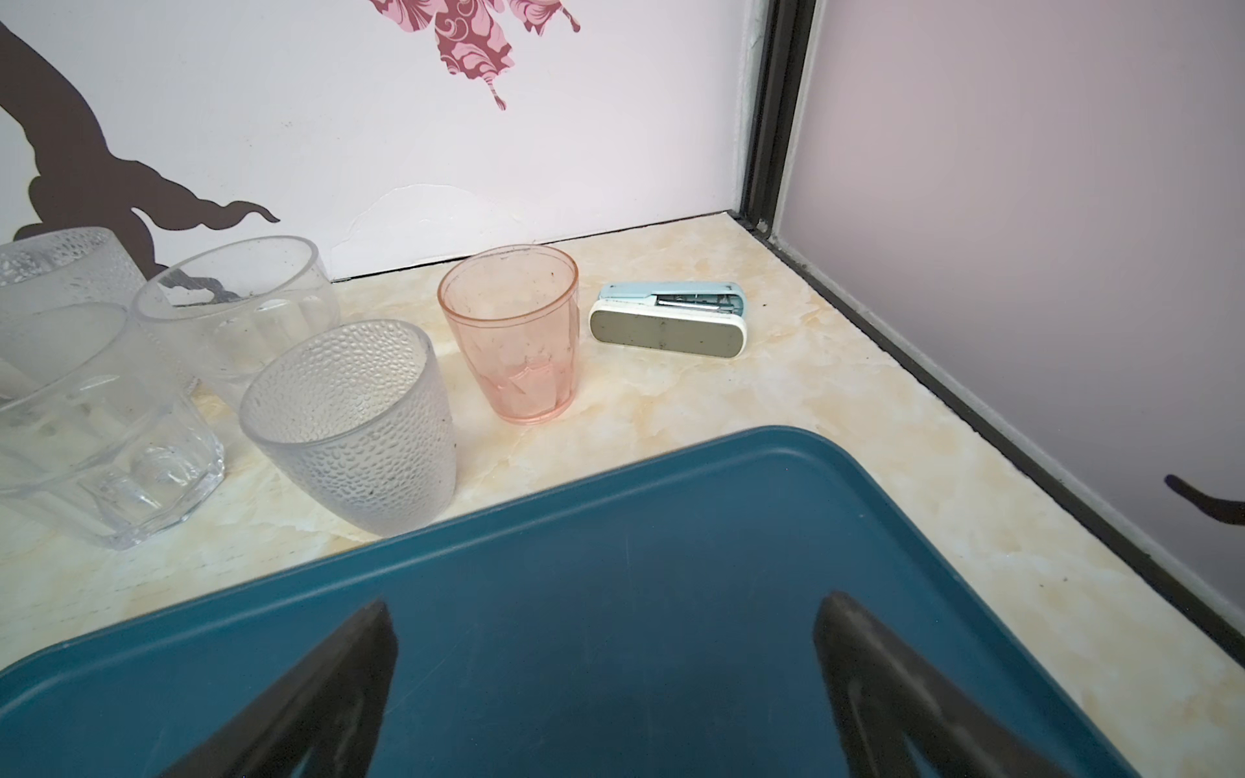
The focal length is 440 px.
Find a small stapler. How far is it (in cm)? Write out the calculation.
Location: (666, 316)
Edge pixels: (668, 282), (668, 351)
Size in the image = 351 - 282 = 69 px
Actual size: about 4.8 cm
Distance from the camera = focal length * actual size / size in the image = 440 * 4.8 / 69 = 30.6 cm
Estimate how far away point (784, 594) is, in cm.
18.8
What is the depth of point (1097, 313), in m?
0.241
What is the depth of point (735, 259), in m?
0.399
